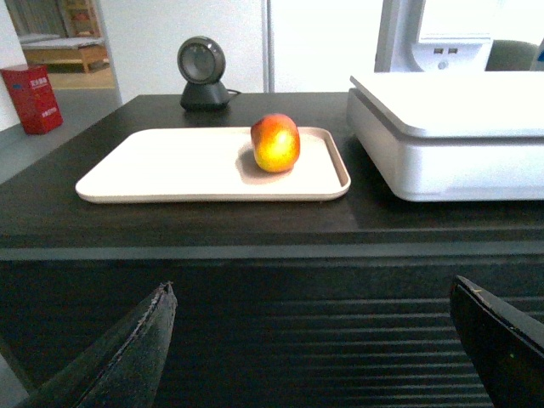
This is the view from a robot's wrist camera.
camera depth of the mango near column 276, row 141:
0.393 metres
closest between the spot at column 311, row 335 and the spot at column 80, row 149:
The spot at column 311, row 335
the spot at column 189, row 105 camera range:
0.681 metres
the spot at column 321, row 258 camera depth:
0.330 metres
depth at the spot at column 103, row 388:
0.066 metres
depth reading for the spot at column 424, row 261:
0.328 metres
